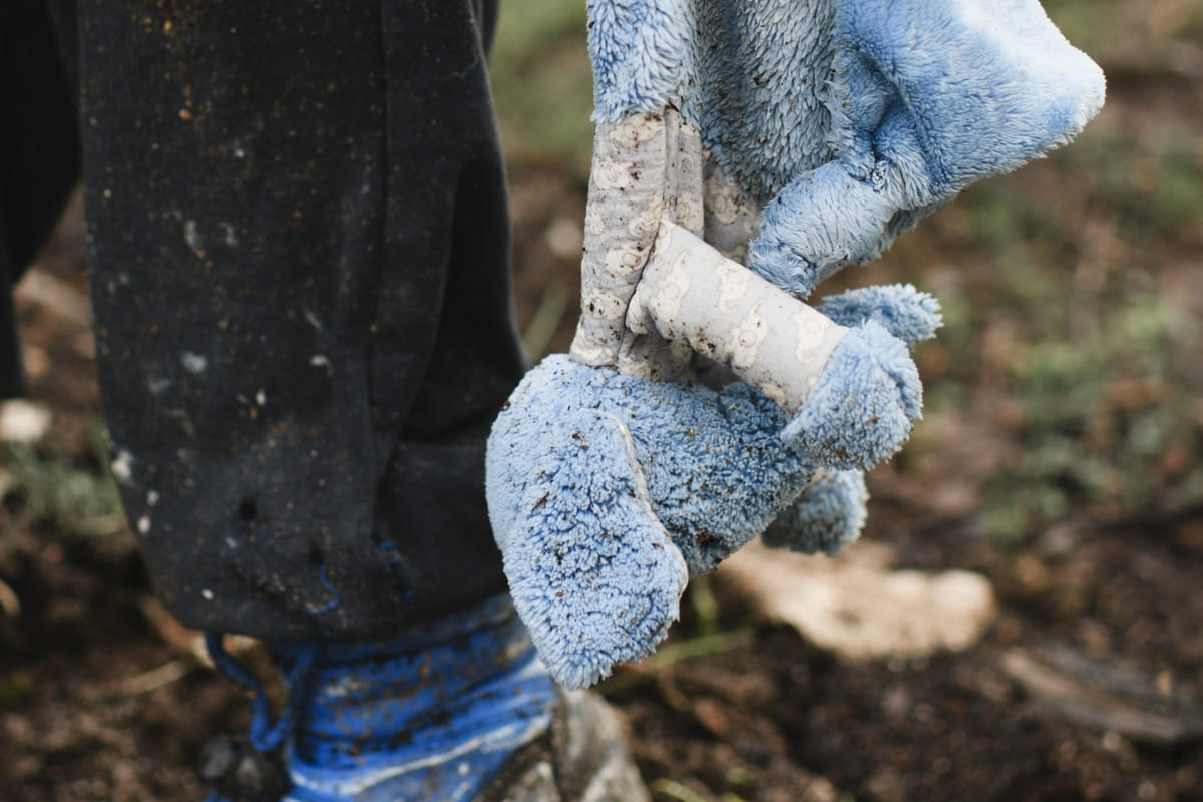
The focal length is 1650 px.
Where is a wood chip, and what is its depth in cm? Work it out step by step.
Pixel: (864, 602)
Endpoints: (720, 572), (991, 621)
Apparent span = sqrt((991 - 720)**2 + (621 - 572)**2) = 275 px
Real span ~ 14.0 cm
Depth = focal length * real span / apparent span = 1650 * 14.0 / 275 = 84.0 cm
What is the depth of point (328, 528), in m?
0.56
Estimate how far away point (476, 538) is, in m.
0.58
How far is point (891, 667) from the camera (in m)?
0.80
